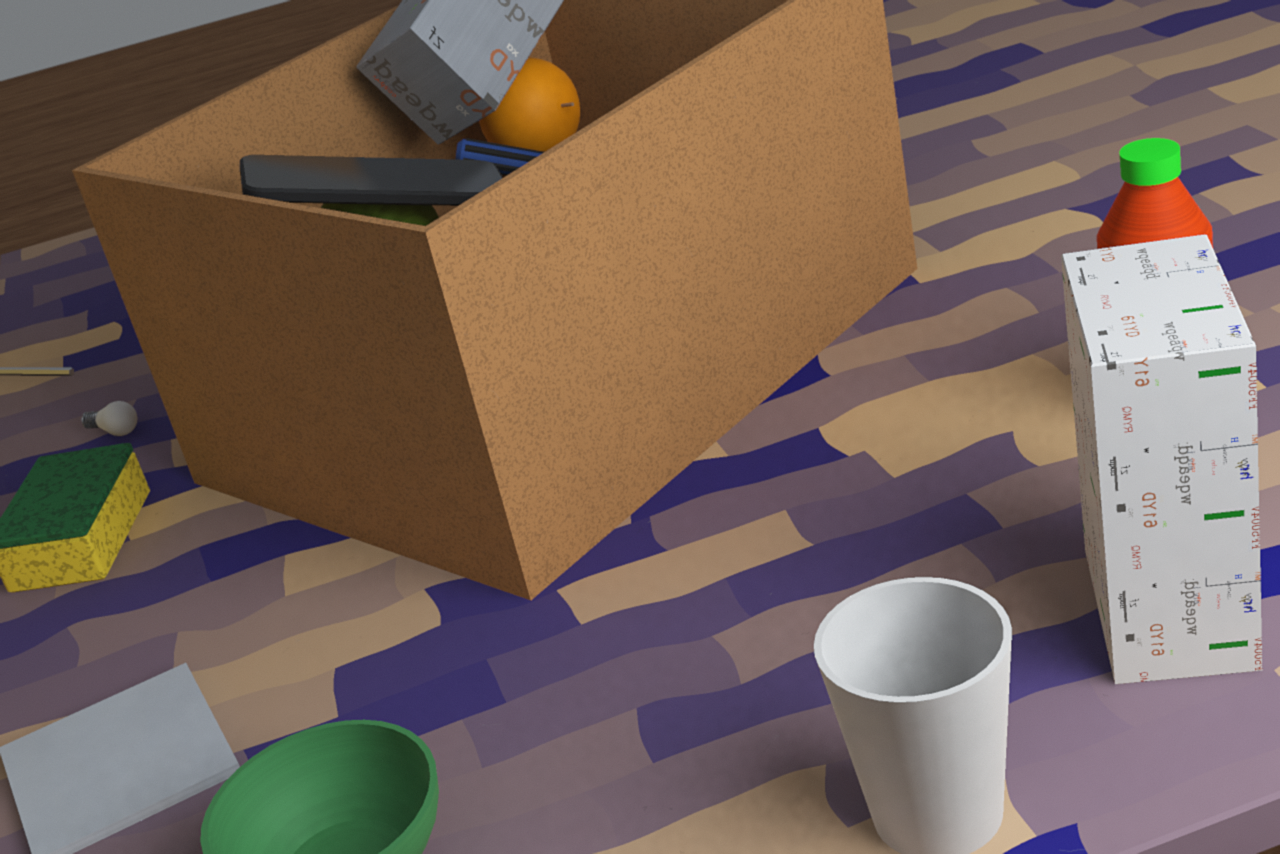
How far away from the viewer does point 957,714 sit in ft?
2.176

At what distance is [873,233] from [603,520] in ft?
0.961

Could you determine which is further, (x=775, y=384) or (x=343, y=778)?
(x=775, y=384)

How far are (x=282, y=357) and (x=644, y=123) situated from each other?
0.240 m

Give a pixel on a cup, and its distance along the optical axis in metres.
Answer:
[928, 739], 0.669 metres

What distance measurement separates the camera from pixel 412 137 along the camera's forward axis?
1195 mm

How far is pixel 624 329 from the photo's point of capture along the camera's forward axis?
3.106 feet

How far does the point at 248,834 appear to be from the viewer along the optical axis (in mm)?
781

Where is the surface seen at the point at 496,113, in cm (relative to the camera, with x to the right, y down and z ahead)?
(-9.6, -21.1, 116.2)

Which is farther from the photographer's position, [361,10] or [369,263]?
[361,10]

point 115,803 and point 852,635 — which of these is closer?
point 852,635

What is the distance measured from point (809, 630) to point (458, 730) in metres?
0.180

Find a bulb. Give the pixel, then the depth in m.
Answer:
[112, 418], 1.179 m

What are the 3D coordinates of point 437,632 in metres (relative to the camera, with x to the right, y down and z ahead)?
(-0.108, 0.110, 0.922)

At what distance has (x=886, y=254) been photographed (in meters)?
1.139

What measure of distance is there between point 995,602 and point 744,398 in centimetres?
36.9

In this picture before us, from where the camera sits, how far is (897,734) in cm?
67.0

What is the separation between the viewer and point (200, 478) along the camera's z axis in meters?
1.107

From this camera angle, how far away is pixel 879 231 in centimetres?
112.7
